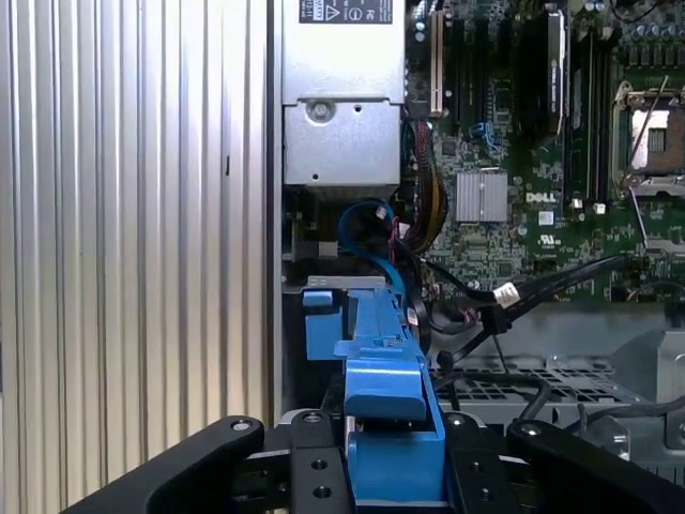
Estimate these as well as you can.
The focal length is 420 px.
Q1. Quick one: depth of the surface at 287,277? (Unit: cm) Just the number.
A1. 25.6

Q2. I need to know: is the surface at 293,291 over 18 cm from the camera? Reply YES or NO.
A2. YES.

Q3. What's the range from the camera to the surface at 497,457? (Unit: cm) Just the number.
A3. 9.6

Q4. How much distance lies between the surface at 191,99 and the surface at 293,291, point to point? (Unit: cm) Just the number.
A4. 25.5

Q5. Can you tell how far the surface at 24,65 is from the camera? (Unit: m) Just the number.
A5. 0.397

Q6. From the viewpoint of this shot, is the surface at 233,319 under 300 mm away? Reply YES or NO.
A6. NO.

